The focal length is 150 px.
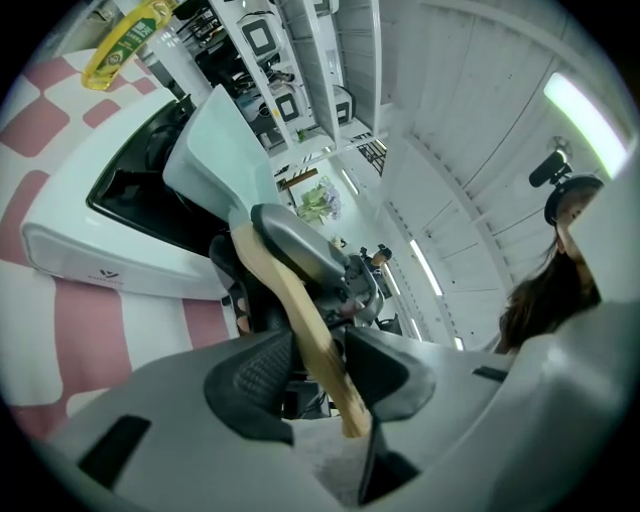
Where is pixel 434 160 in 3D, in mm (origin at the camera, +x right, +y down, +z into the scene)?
(1690, -1401, 1699)

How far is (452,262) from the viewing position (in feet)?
7.553

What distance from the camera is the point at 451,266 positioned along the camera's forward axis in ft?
7.745

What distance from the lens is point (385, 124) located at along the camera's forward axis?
1635 mm

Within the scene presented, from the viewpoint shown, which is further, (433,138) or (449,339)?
(449,339)

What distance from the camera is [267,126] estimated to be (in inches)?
54.33

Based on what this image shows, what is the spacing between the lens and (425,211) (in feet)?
8.227

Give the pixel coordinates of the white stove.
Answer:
[120, 248]

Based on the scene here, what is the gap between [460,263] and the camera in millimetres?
2094

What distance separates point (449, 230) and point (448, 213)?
1.020 ft

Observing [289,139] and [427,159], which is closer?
[289,139]

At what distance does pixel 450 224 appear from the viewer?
6.630 ft

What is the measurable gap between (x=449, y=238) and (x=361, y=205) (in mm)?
3011

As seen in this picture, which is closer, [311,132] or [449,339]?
[311,132]

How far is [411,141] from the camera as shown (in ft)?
6.100

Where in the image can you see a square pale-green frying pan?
(215, 149)

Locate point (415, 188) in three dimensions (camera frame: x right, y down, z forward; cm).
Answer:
(183.8, -128.7, 249.7)

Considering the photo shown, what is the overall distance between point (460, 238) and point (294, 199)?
4.307 meters

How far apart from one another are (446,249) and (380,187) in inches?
77.62
